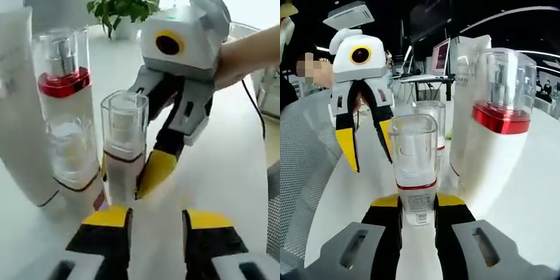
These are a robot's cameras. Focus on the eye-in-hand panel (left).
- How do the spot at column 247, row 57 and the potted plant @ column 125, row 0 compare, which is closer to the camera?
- The spot at column 247, row 57 is nearer the lens.
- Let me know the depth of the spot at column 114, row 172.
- It's roughly 14.9 centimeters from the lens.
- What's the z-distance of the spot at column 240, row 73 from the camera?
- Roughly 20.8 centimeters.
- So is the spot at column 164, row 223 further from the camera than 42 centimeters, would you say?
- No
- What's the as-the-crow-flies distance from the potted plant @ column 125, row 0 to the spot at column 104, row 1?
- It's about 10.9 centimeters.
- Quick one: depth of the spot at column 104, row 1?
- It's 72.3 centimeters away.
